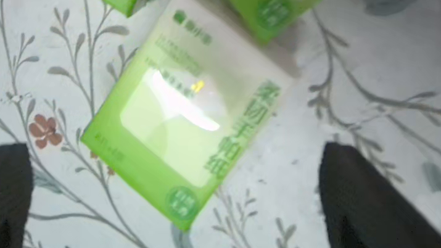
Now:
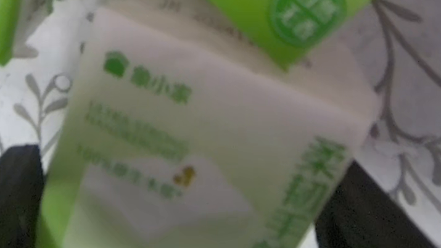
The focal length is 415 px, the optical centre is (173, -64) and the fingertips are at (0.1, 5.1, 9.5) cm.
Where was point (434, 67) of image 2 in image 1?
[355, 77]
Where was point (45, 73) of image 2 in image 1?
[131, 45]
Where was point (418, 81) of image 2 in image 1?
[346, 85]
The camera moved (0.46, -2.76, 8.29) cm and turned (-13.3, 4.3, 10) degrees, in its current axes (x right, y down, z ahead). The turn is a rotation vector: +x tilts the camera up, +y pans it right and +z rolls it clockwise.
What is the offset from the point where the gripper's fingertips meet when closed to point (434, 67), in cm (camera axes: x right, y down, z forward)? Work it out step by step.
Same point in image 1: (355, 77)
Lens distortion: small
Corrected for the turn = (355, 77) rotated by (13.3, -4.3, -10) degrees = (325, -55)
Shift in y = -55 - 67 = -122 px
Pixels from centre = -55 - (-64) = 9 px
Depth = (focal length · move down - pixels from centre · move ahead) / shift = (415 · (-2.76) - 9 · 8.29) / (-122) = (-1145.4 - 74.61) / (-122) = -1220.01 / (-122) = 10.0 cm
Right of the camera ≈ 6.3 cm
Down from the camera ≈ 2.9 cm
Offset = (right, down, depth) - fingertips = (6.3, 2.9, 10.0) - (0.1, 5.1, 9.5) = (6.2, -2.2, 0.5) cm
If I closed now, would that point be between the fingertips? no
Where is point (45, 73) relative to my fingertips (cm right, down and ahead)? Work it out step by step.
Same point in image 1: (131, 45)
Lens distortion: small
Corrected for the turn = (131, 45) rotated by (13.3, -4.3, -10) degrees = (112, -45)
Shift in y = -45 - 73 = -118 px
Pixels from centre = -45 - (-64) = 19 px
Depth = (focal length · move down - pixels from centre · move ahead) / shift = (415 · (-2.76) - 19 · 8.29) / (-118) = (-1145.4 - 157.51) / (-118) = -1302.91 / (-118) = 11.0 cm
Right of the camera ≈ -3.4 cm
Down from the camera ≈ 3.4 cm
Offset = (right, down, depth) - fingertips = (-3.4, 3.4, 11.0) - (0.1, 5.1, 9.5) = (-3.5, -1.7, 1.5) cm
If I closed now, would that point be between the fingertips? no
